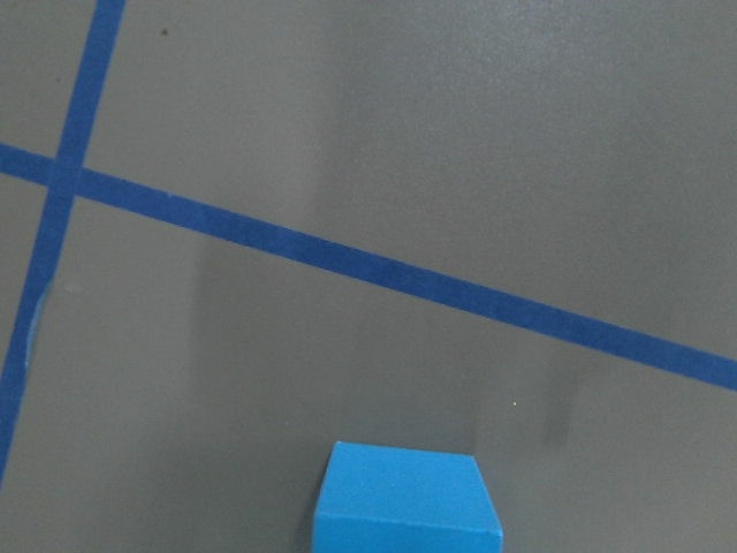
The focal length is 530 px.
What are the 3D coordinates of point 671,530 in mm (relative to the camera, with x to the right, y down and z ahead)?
(107, 90, 187)

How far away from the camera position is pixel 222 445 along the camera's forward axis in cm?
19.1

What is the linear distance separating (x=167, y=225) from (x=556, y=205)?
13.3 cm

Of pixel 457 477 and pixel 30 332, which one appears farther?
pixel 30 332

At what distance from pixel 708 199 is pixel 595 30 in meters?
0.067

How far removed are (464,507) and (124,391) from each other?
0.407 feet

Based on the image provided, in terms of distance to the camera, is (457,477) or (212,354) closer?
(457,477)

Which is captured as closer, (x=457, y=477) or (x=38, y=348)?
(x=457, y=477)

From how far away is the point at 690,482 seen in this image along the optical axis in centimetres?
18.5

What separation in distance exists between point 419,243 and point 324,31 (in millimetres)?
78

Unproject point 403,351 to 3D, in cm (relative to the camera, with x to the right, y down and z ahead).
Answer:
(1.2, 2.7, 18.5)

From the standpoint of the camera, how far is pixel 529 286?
18.1cm

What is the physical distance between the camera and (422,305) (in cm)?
18.3

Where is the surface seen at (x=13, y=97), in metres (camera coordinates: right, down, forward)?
(-0.124, -0.062, 0.184)

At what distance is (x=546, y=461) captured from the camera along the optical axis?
0.186 m

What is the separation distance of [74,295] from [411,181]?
12.6cm

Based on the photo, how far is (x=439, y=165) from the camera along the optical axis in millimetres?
179

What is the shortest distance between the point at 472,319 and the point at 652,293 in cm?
6.1

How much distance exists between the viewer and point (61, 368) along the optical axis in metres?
0.191

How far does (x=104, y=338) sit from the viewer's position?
189 millimetres

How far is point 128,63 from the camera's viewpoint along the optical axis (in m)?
0.181
